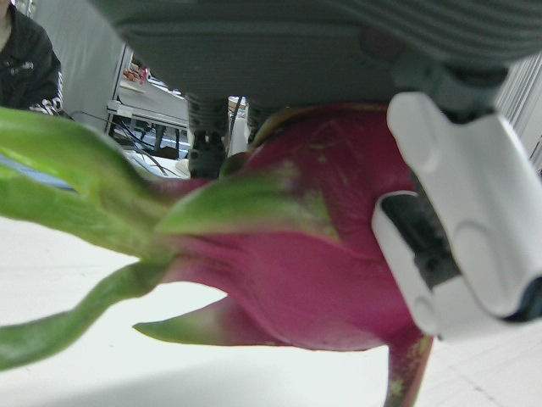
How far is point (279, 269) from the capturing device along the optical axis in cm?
12.1

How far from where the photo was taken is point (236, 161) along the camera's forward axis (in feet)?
0.42

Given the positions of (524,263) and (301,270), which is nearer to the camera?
(524,263)

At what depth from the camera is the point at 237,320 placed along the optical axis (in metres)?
0.14

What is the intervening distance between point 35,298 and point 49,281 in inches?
1.11

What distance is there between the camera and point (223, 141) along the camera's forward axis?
158 millimetres

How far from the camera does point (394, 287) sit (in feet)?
0.38

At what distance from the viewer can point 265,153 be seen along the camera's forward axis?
0.379 feet

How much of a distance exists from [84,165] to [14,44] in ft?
4.65

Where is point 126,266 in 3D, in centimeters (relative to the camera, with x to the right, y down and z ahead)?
(-5.1, 2.3, 13.7)

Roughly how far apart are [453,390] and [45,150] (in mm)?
459

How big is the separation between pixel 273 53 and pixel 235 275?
0.238 feet

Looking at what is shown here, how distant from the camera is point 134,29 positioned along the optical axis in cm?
8.0

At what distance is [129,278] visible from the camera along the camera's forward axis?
13.6cm

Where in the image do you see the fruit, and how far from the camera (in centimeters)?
(312, 271), 11.9 centimeters

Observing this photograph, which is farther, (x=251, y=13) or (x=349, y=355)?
(x=349, y=355)

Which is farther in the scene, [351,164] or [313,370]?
[313,370]

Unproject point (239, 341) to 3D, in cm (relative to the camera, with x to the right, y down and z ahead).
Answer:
(-1.2, 5.1, 14.3)
